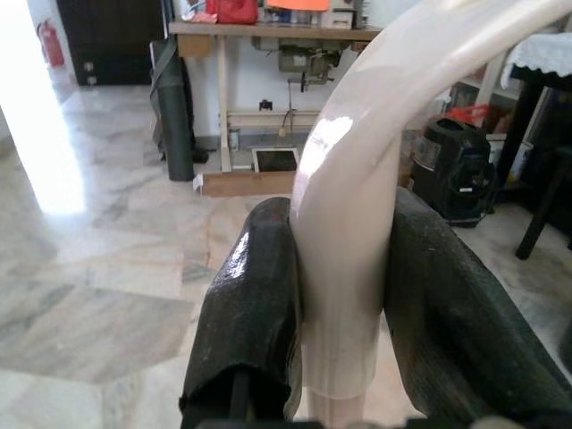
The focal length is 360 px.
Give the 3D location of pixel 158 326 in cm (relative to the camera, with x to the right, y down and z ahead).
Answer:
(-37.2, 34.4, 104.7)

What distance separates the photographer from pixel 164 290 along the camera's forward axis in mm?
1169

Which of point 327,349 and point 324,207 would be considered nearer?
point 324,207

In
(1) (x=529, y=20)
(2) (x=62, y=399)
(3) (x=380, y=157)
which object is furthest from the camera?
(2) (x=62, y=399)

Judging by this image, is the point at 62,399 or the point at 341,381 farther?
the point at 62,399

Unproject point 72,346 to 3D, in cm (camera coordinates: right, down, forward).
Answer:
(-58.3, 37.7, 98.1)

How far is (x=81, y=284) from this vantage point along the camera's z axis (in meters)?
1.179

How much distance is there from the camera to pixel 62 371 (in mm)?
920

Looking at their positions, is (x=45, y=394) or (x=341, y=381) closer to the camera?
(x=341, y=381)

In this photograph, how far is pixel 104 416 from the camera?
838mm

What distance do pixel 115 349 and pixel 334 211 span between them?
1.098 metres

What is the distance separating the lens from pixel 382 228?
0.223ft

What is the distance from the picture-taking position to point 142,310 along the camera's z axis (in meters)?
1.096

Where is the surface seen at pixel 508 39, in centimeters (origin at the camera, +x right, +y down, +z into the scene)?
(5.4, -4.1, 8.8)

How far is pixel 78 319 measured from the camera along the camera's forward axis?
105.7 centimetres

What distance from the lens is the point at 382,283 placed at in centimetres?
7.8

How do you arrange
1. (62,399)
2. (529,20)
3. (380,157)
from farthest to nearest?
1. (62,399)
2. (529,20)
3. (380,157)

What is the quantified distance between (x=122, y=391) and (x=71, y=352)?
20.4 cm

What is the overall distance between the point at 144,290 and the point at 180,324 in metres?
0.205

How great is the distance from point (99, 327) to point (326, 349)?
113.6 cm

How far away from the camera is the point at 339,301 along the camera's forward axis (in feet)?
0.251
